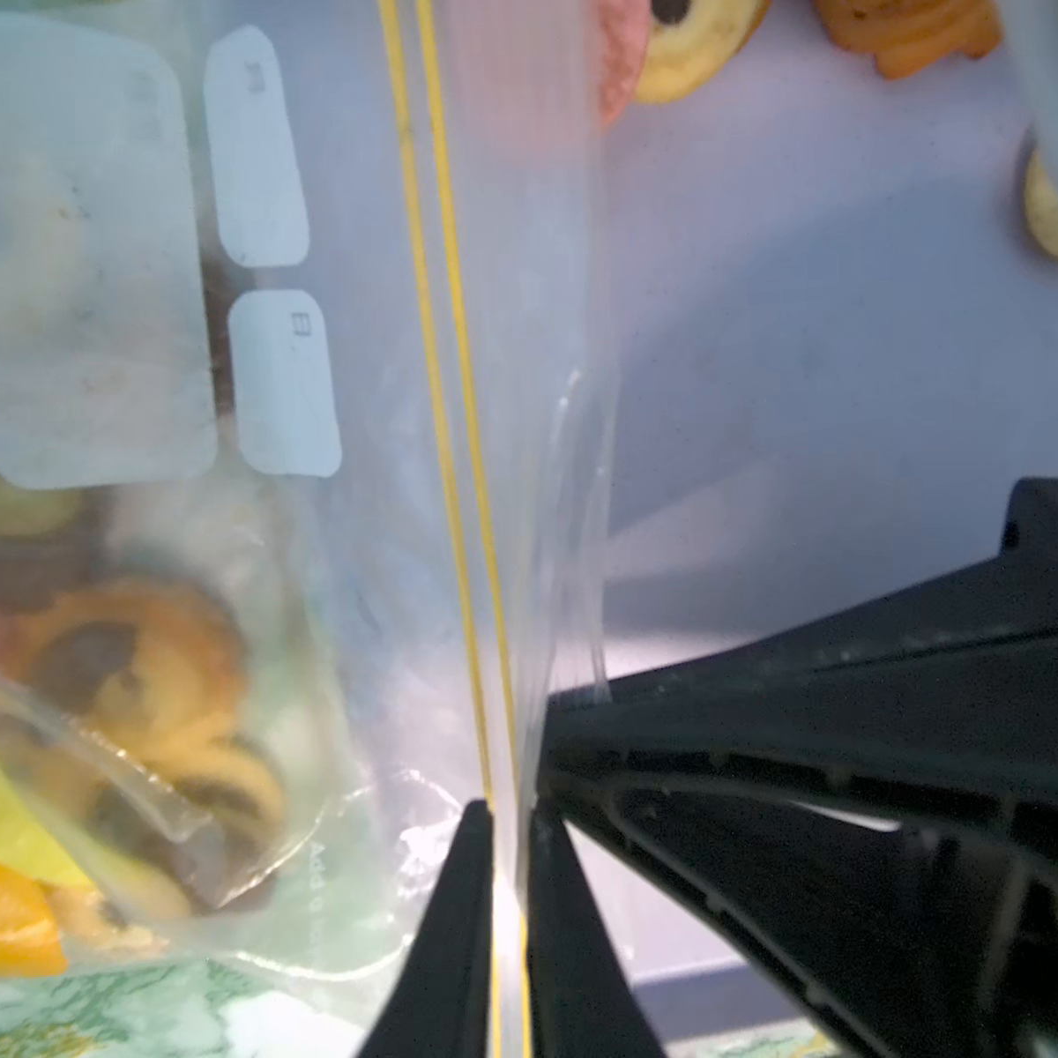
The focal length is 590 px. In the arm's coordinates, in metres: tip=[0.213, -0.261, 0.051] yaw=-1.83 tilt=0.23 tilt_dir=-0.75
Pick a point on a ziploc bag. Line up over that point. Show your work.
Ziploc bag: at (73, 497)
Where the gripper would land: (477, 689)
Error right in the image ≈ -0.080 m
Error up in the image ≈ 0.043 m
Image right, in the arm's axes = (cos(yaw), sin(yaw)) = (cos(-1.83), sin(-1.83)) = (-0.256, -0.967)
Image up, in the arm's axes = (-sin(yaw), cos(yaw)) = (0.967, -0.256)
Move = error right · image right + error up · image up = -0.080 · (-0.256, -0.967) + 0.043 · (0.967, -0.256) = (0.062, 0.066) m
New position = tip + move = (0.213, -0.261) + (0.062, 0.066) = (0.275, -0.195) m
Distance to move = √(0.062² + 0.066²) = 0.091 m
Already lined up (within 0.02 m)? 0.091 ≥ 0.02, so no
